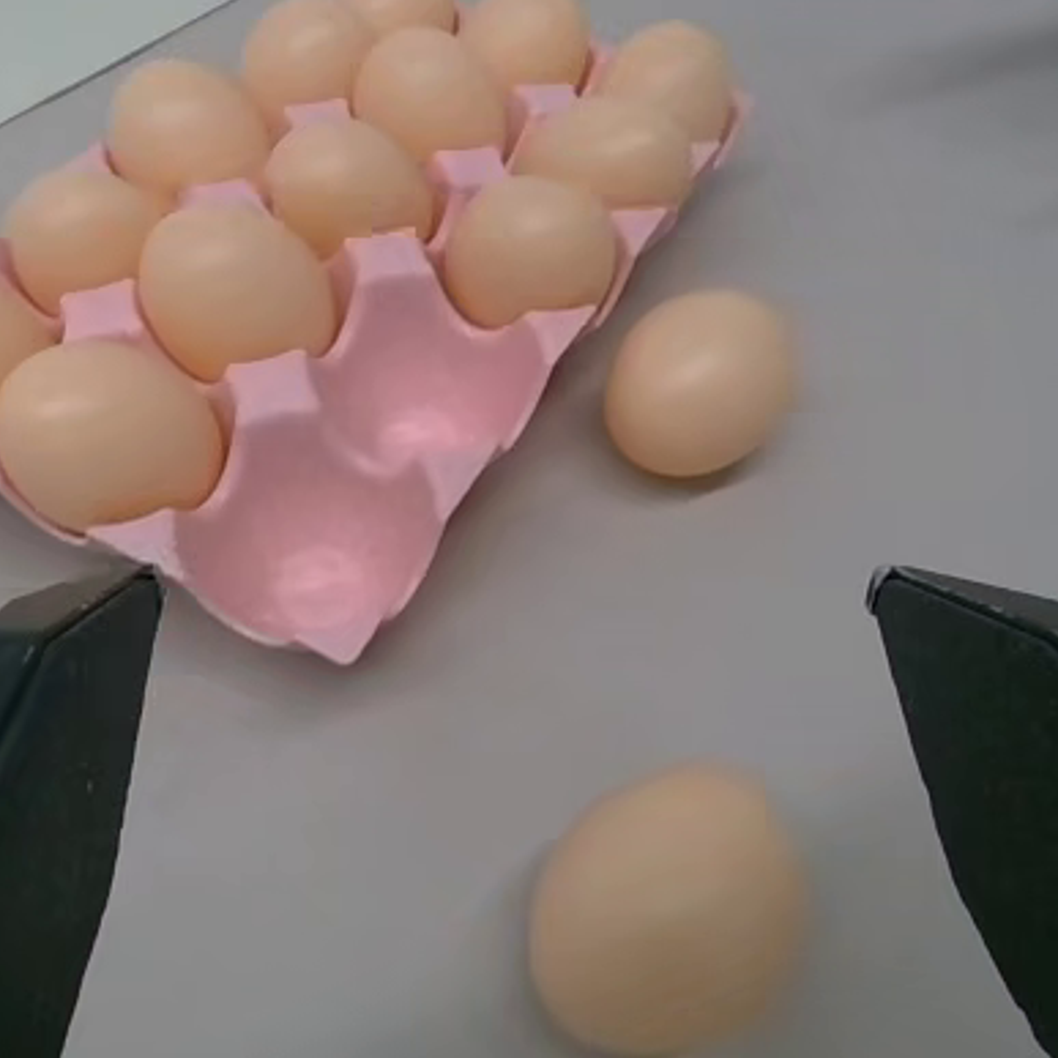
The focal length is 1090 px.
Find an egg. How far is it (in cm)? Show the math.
Location: (668, 911)
Opposite edges: (532, 973), (795, 860)
Size in pixels = sqrt((795 - 532)**2 + (973 - 860)**2) = 286 px
Real size ~ 4.0 cm
Depth = focal length * real size / size in pixels = 1090 * 4.0 / 286 = 15.2 cm
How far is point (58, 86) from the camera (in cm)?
32.3
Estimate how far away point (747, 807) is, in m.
0.149
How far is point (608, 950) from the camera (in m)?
0.144
